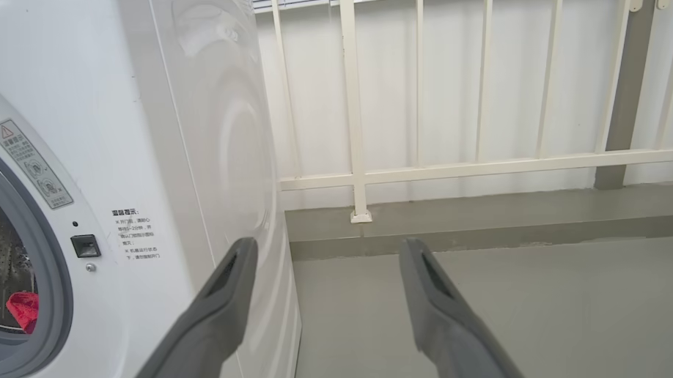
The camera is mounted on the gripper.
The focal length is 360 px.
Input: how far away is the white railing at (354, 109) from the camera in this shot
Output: 1.23 m
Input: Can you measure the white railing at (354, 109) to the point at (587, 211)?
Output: 0.86 m
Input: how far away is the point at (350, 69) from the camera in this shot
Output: 1.18 m
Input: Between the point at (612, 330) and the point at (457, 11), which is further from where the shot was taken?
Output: the point at (457, 11)
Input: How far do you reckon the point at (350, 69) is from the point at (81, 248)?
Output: 1.01 m
